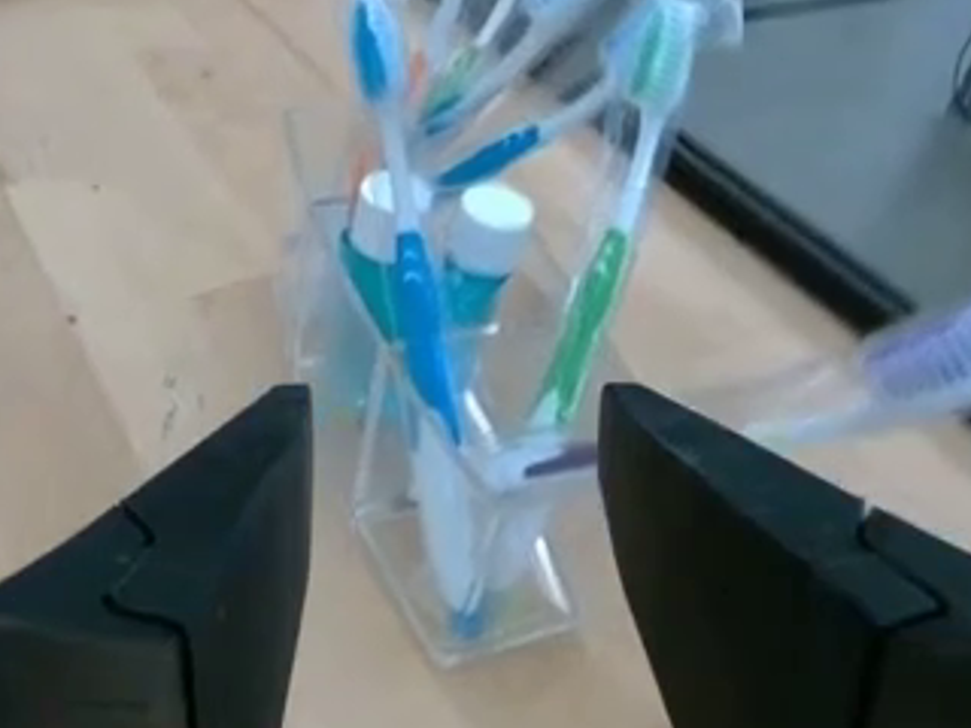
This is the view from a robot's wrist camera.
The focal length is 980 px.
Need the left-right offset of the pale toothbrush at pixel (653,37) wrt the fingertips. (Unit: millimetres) right 69
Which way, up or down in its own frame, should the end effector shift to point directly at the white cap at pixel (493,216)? down
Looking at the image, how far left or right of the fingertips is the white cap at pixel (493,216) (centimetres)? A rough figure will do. right 3
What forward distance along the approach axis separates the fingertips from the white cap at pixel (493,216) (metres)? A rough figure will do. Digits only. 0.19
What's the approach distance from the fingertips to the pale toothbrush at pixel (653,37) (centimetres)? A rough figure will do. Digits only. 18
